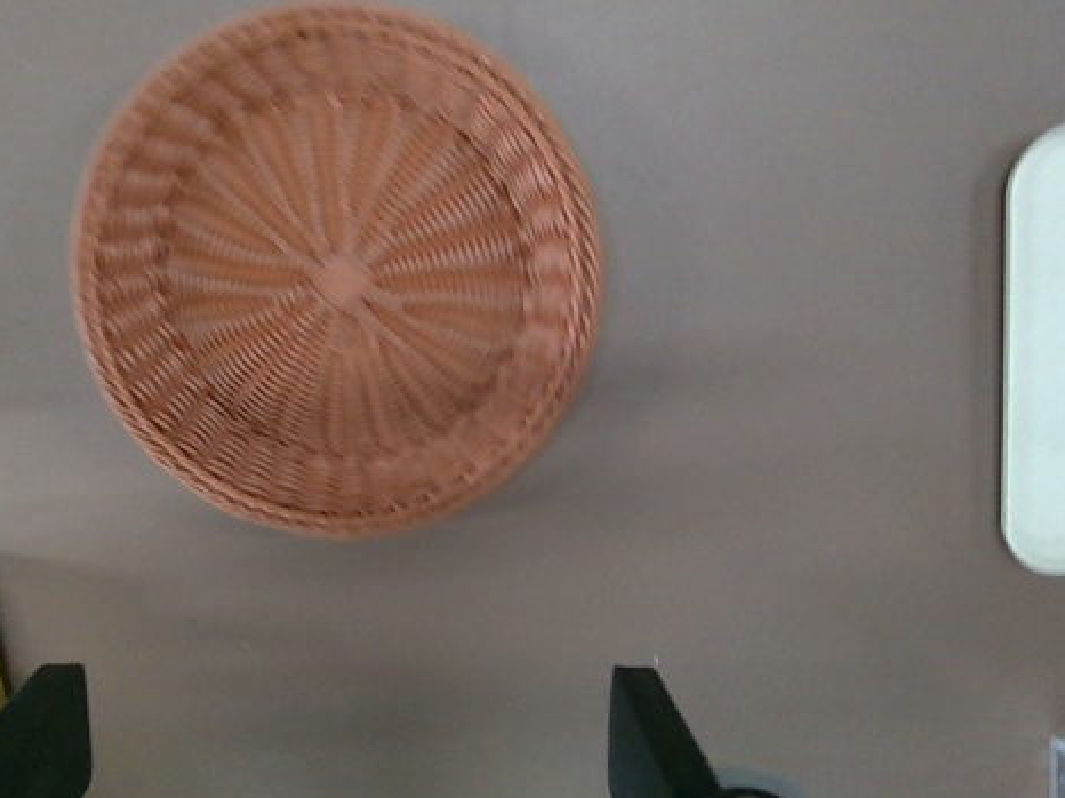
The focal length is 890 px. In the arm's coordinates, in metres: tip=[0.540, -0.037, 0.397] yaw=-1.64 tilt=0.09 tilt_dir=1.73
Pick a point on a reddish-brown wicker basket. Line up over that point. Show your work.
Reddish-brown wicker basket: at (337, 236)
Spot straight below the gripper: (453, 364)
Error right in the picture ≈ -0.069 m
Error up in the picture ≈ 0.077 m
Picture right, in the arm's axes = (cos(yaw), sin(yaw)) = (cos(-1.64), sin(-1.64)) = (-0.069, -0.998)
Picture up, in the arm's axes = (-sin(yaw), cos(yaw)) = (0.998, -0.069)
Move = error right · picture right + error up · picture up = -0.069 · (-0.069, -0.998) + 0.077 · (0.998, -0.069) = (0.082, 0.064) m
New position = tip + move = (0.540, -0.037) + (0.082, 0.064) = (0.622, 0.027) m
Length of the move = √(0.082² + 0.064²) = 0.104 m
Lined up already (within 0.02 m)? 0.104 ≥ 0.02, so no
